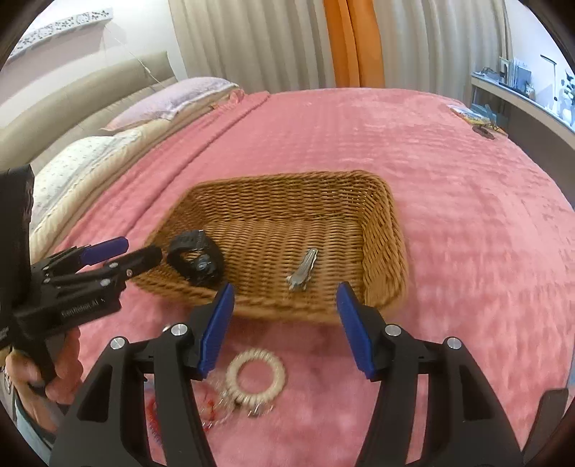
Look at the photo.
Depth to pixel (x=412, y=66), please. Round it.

1.19m.

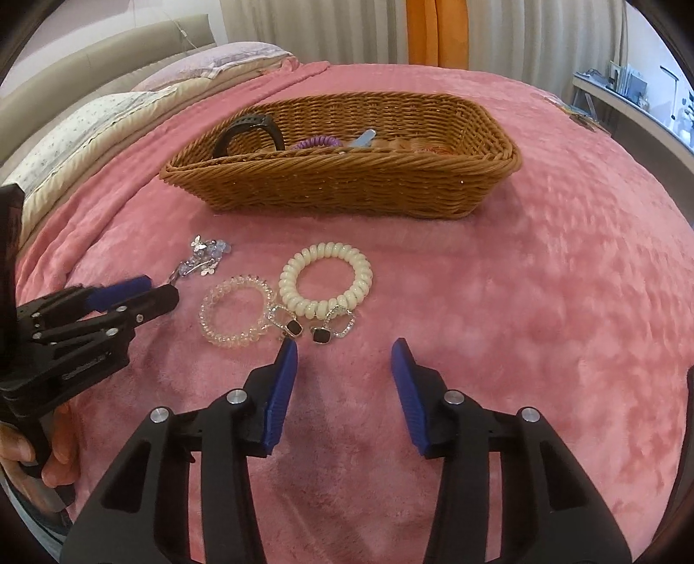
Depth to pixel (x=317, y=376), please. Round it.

0.12m.

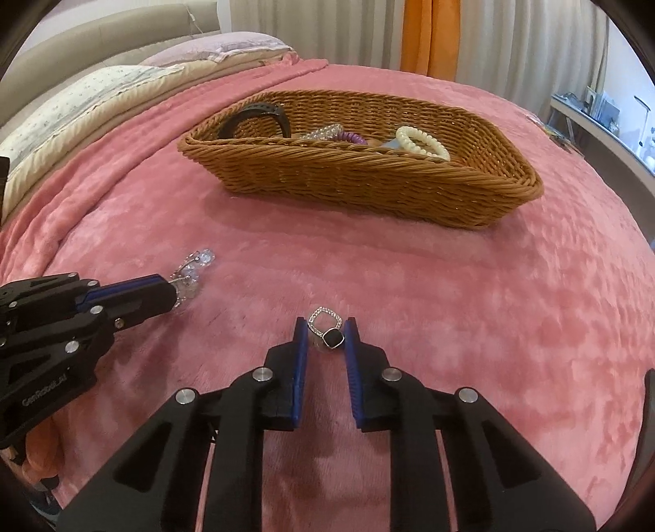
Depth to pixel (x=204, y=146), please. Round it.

0.15m.

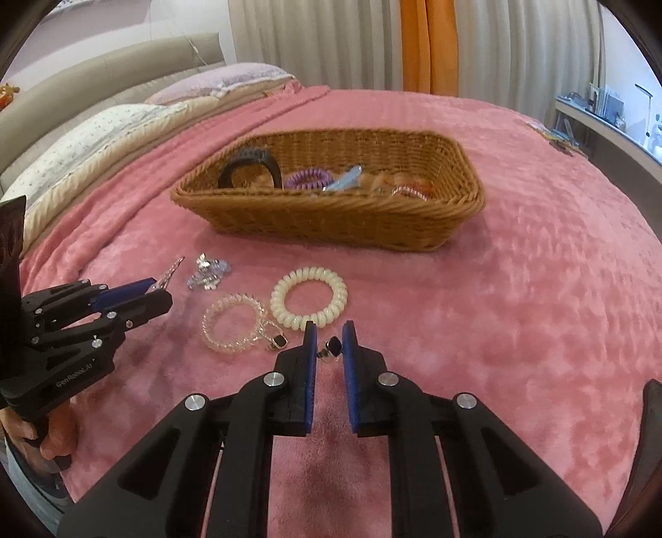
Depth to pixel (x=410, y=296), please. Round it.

0.18m.

